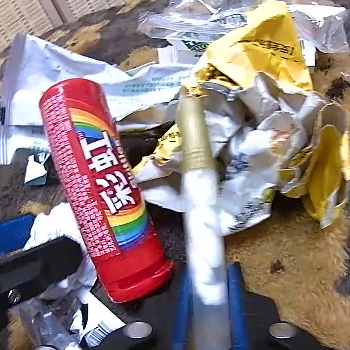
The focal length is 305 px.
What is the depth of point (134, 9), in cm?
38.6
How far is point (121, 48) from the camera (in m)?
0.299
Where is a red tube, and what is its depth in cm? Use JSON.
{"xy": [103, 190], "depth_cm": 10.9}
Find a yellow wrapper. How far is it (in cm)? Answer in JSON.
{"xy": [271, 42], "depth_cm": 11.5}
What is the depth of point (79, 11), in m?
0.661
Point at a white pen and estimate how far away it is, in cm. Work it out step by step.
Pixel: (205, 264)
Endpoints: (183, 225), (220, 222)
Apparent span = √((220 - 183)² + (225 - 222)²) = 37 px
Physical span ≈ 1.4 cm
Distance = focal length × physical span / apparent span = 305 × 1.4 / 37 = 11.5 cm
